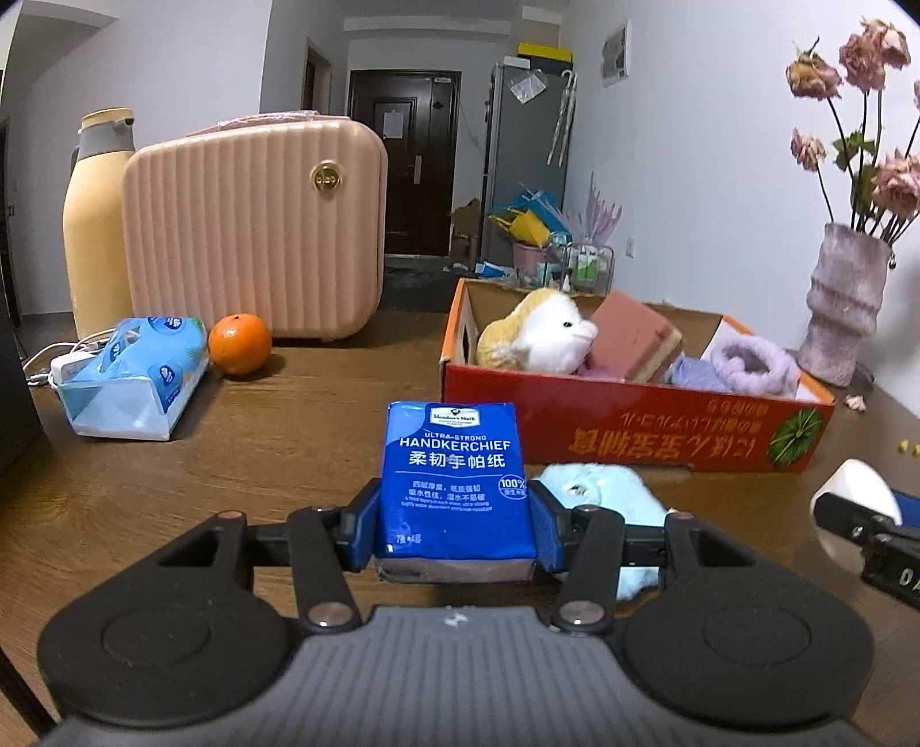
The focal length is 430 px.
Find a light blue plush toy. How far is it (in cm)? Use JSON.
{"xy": [608, 486], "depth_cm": 21.7}
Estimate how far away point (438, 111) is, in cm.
390.8
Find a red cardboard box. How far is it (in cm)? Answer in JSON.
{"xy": [570, 418], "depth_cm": 26.9}
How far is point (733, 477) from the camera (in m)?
0.28
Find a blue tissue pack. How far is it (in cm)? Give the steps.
Position in the image: (455, 507)
Edges: (380, 492), (526, 492)
Apparent size = 526 - 380 = 146 px
True size: about 4.9 cm
Depth = focal length * true size / apparent size = 430 * 4.9 / 146 = 14.4 cm
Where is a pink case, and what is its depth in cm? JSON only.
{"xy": [231, 226], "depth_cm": 36.9}
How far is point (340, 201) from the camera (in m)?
0.37
